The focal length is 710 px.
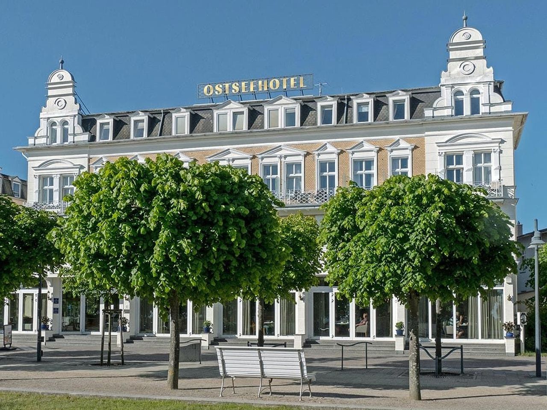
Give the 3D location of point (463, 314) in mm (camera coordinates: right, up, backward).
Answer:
(8336, -4802, -31078)

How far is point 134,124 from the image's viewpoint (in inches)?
1453

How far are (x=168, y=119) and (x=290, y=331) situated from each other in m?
12.7

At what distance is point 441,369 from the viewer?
19.5 meters

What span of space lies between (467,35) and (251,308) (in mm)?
16213

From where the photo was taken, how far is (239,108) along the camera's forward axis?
1385 inches

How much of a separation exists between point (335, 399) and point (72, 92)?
94.9ft

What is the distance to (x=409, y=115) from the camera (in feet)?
108

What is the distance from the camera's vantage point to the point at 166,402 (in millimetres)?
13422

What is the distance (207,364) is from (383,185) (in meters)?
9.91

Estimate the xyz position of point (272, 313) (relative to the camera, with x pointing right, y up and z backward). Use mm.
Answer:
(-71, -5136, -33500)

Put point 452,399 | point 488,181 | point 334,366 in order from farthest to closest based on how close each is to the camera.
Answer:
point 488,181 → point 334,366 → point 452,399

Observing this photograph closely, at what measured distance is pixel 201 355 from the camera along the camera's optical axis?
84.8ft

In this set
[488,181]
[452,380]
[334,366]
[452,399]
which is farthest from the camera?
[488,181]

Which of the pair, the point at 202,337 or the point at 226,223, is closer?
the point at 226,223

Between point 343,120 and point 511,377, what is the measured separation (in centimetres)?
1732

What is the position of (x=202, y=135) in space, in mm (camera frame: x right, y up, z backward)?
(-3509, 3424, -34844)

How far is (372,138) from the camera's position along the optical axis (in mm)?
32969

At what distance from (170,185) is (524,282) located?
25.6 meters

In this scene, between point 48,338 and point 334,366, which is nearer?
point 334,366

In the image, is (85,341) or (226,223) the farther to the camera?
(85,341)

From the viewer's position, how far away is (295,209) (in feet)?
108

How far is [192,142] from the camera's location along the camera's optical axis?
116 feet
